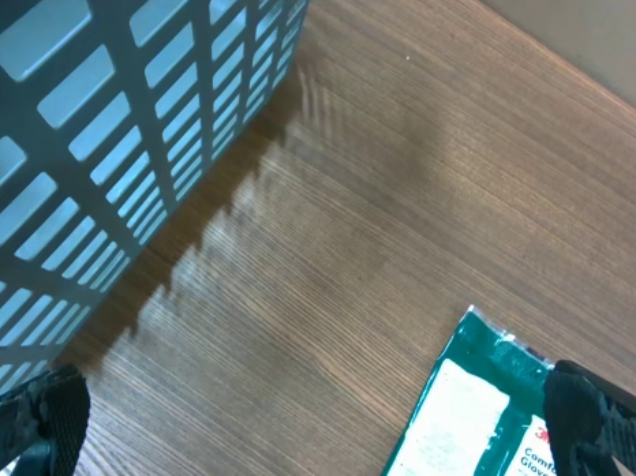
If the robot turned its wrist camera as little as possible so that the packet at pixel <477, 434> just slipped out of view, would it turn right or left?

left

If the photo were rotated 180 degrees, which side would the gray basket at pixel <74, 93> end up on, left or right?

right

